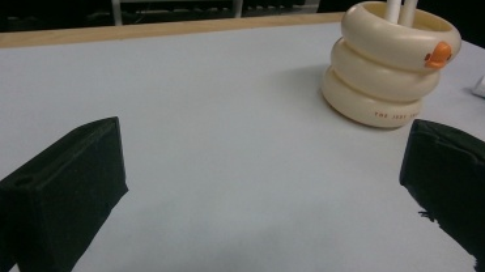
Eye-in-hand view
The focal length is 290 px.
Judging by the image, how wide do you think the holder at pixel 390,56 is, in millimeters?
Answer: The holder at pixel 390,56: about 95 mm.
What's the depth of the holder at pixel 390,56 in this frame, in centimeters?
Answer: It's about 23.6 cm away.
